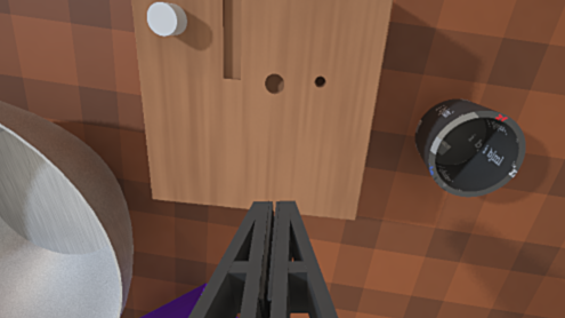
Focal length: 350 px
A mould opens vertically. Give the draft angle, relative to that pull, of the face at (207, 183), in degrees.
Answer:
90°
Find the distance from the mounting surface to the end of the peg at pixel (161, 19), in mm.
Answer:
10 mm
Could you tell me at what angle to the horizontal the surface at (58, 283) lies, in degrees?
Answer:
55°
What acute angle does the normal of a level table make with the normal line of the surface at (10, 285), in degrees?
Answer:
58°
